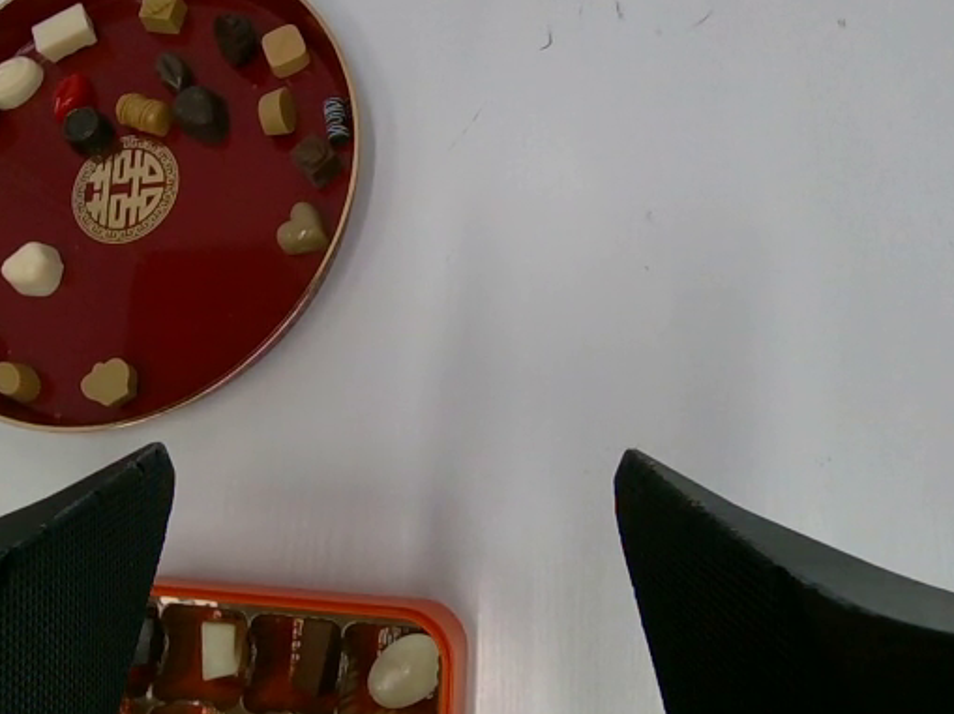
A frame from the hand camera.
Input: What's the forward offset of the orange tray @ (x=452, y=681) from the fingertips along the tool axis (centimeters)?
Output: around 1.4 cm
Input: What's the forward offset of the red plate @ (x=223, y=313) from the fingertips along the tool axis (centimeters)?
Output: around 20.5 cm
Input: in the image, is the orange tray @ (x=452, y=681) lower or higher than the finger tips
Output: lower
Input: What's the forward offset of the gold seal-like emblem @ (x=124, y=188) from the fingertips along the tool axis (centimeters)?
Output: around 28.5 cm
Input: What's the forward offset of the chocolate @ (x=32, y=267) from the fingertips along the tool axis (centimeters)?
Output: around 23.4 cm
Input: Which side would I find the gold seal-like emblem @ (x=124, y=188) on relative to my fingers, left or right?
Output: left
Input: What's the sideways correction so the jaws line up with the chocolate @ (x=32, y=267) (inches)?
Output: left by 8.3 in
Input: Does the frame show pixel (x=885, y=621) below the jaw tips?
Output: yes
